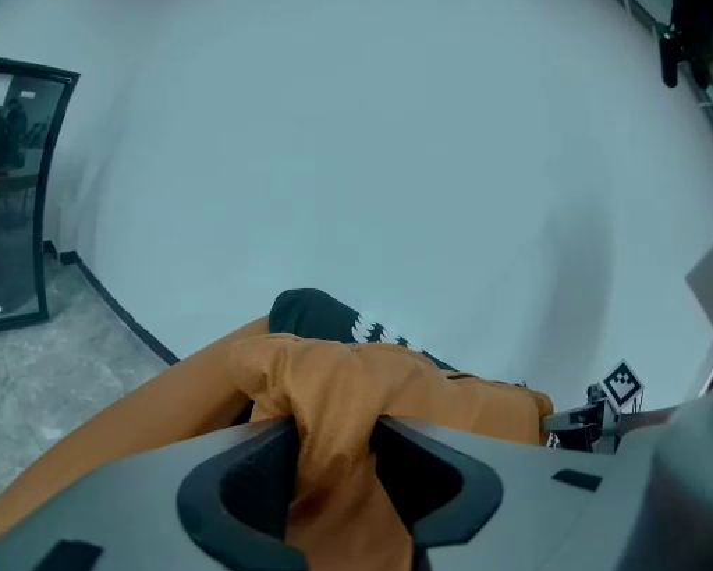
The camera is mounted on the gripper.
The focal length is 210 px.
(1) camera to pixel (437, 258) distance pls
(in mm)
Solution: Estimated at 499 mm.
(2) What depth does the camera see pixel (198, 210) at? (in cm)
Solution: 54.7 cm from the camera.
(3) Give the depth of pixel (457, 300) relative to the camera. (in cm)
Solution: Roughly 50.8 cm.
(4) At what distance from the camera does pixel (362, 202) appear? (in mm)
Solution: Close to 499 mm.
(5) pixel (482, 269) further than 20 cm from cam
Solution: Yep.
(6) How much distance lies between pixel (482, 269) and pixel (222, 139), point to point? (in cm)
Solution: I'd say 80.4 cm.
